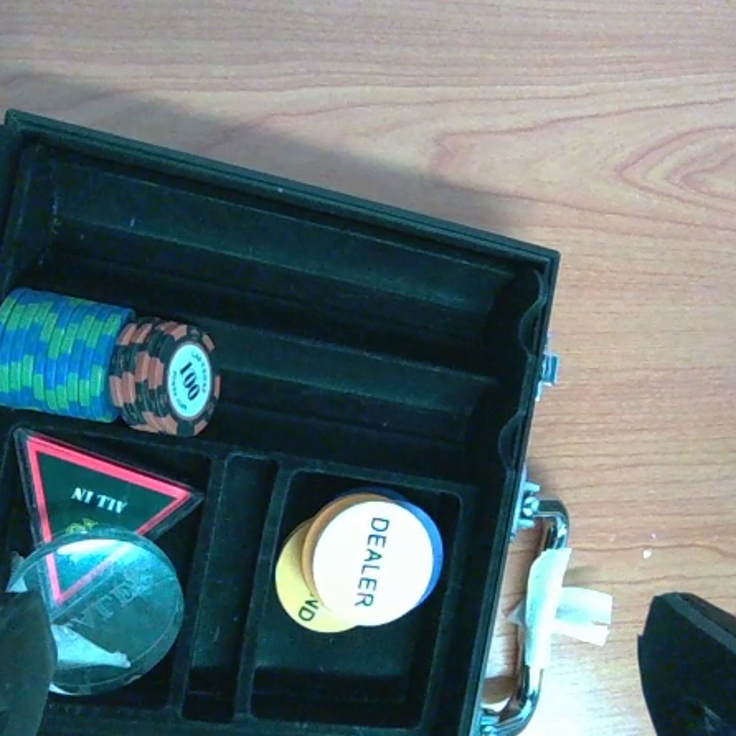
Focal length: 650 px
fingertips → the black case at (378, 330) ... 17.8 cm
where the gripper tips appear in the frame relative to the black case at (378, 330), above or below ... below
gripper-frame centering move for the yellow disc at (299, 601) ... left 1.8 cm; down 10.8 cm
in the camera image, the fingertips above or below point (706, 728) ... above
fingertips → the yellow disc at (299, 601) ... 16.6 cm
